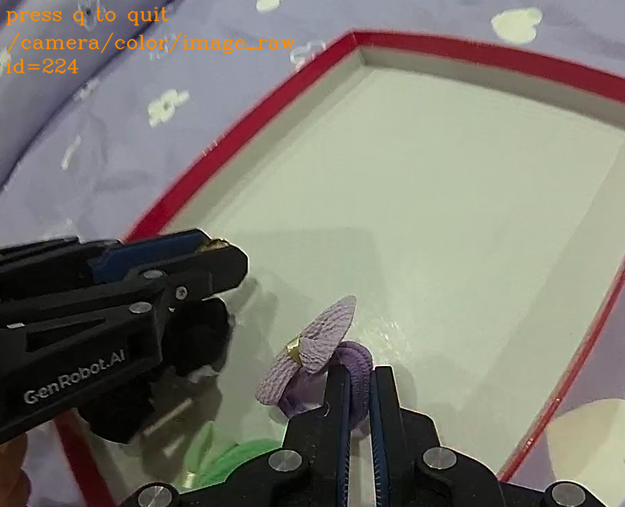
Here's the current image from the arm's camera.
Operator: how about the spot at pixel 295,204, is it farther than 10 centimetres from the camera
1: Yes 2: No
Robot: 1
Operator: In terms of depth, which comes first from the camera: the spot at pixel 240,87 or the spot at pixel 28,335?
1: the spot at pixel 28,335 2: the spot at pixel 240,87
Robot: 1
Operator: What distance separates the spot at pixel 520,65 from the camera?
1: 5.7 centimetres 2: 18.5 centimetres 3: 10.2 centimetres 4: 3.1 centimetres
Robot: 2
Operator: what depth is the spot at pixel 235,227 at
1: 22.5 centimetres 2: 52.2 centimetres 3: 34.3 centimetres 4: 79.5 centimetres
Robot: 1
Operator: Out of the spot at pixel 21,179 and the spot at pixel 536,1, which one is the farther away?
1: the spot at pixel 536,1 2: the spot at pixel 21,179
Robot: 2
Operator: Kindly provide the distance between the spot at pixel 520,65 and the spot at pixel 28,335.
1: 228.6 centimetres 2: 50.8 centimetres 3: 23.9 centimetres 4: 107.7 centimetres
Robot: 3
